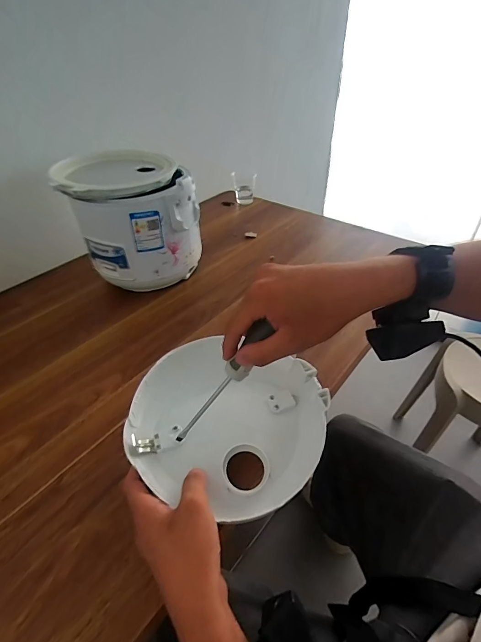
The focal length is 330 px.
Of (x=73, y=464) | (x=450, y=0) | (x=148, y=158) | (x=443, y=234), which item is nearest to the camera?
(x=73, y=464)

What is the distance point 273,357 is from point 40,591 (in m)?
0.29

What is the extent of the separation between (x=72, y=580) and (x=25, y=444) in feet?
0.55

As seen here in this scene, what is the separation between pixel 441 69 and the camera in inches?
24.62

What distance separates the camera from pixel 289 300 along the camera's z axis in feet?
0.82

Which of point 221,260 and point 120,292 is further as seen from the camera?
point 221,260

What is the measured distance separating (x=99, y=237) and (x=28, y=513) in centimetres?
38.8

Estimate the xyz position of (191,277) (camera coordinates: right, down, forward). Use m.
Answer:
(-0.097, -0.085, 0.648)

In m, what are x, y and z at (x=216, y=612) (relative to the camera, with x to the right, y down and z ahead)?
(-0.017, 0.200, 0.226)

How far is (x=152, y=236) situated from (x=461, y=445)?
1.26m

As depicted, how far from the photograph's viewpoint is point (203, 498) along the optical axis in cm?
27.4

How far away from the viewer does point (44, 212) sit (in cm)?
64.0

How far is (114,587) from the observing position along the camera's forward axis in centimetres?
29.0

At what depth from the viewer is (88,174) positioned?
58.9 cm

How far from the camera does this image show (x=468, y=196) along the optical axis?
110.2cm

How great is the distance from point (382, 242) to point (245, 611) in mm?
691

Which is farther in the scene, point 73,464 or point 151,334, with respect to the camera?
point 151,334

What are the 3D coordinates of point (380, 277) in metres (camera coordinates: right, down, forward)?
(0.108, -0.034, 0.252)

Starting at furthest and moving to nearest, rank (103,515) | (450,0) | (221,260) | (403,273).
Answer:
1. (221,260)
2. (450,0)
3. (103,515)
4. (403,273)

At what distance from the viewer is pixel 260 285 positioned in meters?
0.25

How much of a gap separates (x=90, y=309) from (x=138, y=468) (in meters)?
0.36

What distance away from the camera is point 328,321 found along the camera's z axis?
252mm

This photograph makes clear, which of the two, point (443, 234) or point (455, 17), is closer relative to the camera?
point (455, 17)
